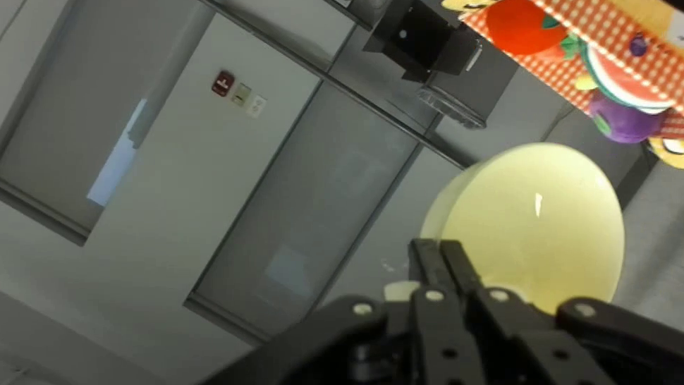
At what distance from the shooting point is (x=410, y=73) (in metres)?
2.512

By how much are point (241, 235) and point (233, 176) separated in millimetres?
355

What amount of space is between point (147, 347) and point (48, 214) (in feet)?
3.112

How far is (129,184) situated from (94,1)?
0.954 metres

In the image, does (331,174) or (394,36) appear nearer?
(394,36)

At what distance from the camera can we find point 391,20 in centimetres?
238.2

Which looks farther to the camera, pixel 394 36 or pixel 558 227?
pixel 394 36

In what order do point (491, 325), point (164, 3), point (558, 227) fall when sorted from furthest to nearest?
point (164, 3) > point (558, 227) > point (491, 325)

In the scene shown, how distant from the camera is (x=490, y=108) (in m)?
2.485

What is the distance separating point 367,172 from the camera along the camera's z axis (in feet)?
9.645

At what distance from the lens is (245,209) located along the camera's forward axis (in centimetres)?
296.1

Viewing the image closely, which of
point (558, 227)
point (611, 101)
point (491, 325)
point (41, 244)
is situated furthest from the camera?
point (41, 244)

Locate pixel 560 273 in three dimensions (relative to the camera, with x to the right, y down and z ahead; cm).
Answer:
(7.4, 2.8, 17.6)

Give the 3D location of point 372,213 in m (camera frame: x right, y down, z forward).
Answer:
(0.177, 0.121, 2.986)

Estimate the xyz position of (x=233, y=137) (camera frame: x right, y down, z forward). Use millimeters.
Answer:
(-600, -300, 2852)

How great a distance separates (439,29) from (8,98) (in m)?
2.169

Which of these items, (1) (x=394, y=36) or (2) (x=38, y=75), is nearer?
(1) (x=394, y=36)

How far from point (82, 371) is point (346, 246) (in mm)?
1565

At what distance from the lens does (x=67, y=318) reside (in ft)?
9.733

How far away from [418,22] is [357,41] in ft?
1.676

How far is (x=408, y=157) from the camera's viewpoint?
2.932 m

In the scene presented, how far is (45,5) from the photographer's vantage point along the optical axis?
254.0cm

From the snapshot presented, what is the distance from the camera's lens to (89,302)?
9.718 ft
